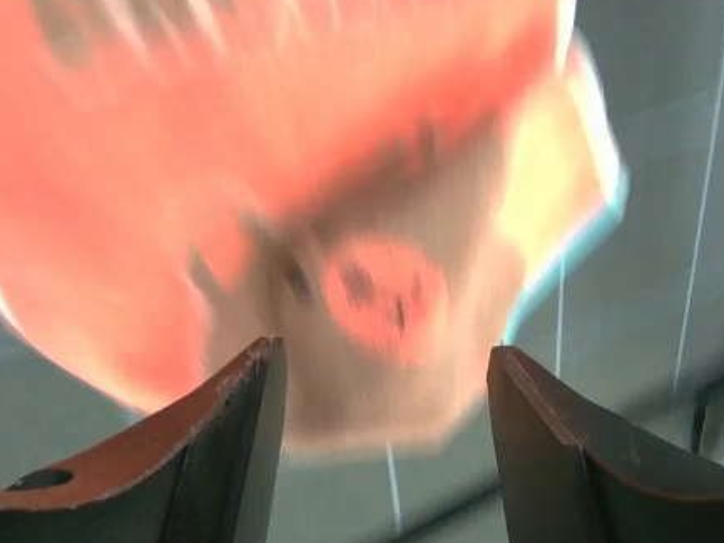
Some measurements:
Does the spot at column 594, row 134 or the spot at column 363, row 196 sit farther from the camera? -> the spot at column 594, row 134
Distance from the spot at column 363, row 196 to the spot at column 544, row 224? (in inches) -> approximately 4 in
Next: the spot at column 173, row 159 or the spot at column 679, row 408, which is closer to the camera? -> the spot at column 173, row 159
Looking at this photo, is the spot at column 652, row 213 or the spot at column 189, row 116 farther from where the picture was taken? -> the spot at column 652, row 213
